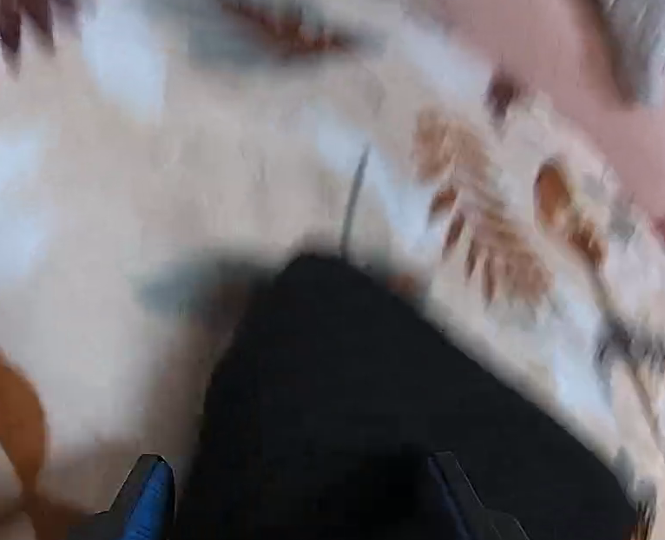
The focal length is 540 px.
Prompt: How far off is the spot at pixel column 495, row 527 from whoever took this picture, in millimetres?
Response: About 89 millimetres.

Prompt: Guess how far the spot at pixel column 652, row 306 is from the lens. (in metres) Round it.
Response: The camera is 0.52 metres from the spot at pixel column 652, row 306.

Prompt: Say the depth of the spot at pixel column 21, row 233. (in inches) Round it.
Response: About 5 inches from the camera.

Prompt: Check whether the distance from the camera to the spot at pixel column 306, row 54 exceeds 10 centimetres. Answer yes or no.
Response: yes

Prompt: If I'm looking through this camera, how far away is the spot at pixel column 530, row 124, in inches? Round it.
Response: Somewhere near 21 inches.

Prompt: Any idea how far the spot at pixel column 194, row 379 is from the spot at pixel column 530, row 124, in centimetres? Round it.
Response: Around 48 centimetres, point to point.

